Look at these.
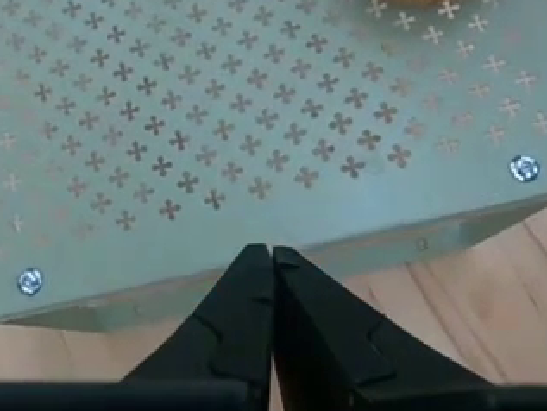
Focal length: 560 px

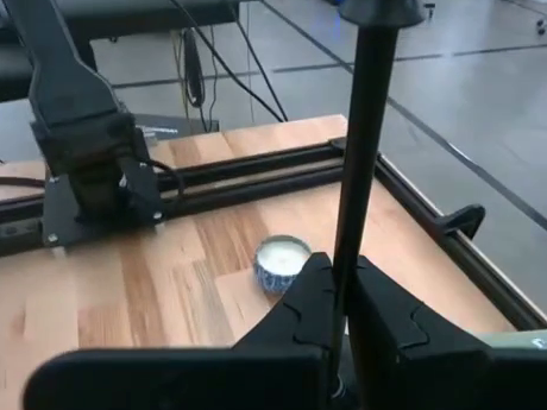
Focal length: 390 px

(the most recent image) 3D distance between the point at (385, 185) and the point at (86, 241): 40 centimeters.
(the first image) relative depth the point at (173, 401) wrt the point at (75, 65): -17 centimeters.
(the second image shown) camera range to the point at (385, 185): 55 centimeters.
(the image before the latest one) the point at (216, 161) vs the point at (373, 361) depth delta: 13 centimeters.
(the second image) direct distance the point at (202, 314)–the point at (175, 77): 289 centimeters.
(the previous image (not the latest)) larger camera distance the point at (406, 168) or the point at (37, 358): The point at (37, 358).
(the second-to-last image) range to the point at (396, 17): 20 centimeters.
